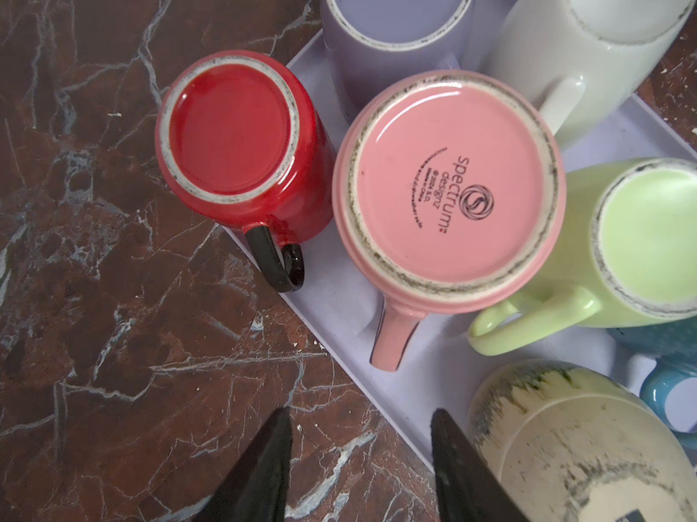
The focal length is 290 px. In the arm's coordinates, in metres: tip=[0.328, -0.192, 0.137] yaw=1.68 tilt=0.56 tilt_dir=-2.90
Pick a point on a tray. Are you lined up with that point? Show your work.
Tray: at (346, 311)
Where the gripper would land: (372, 372)
Gap right in the image ≈ -0.022 m
Gap up in the image ≈ 0.027 m
Image right, in the arm's axes = (cos(yaw), sin(yaw)) = (cos(1.68), sin(1.68)) = (-0.109, 0.994)
Image up, in the arm's axes = (-sin(yaw), cos(yaw)) = (-0.994, -0.109)
Move = gap right × image right + gap up × image up = -0.022 × (-0.109, 0.994) + 0.027 × (-0.994, -0.109) = (-0.024, -0.025) m
New position = tip + move = (0.328, -0.192) + (-0.024, -0.025) = (0.304, -0.217) m
Length of the move = √((-0.024)² + (-0.025)²) = 0.035 m
Lined up (within 0.02 m)? 0.035 ≥ 0.02, so no
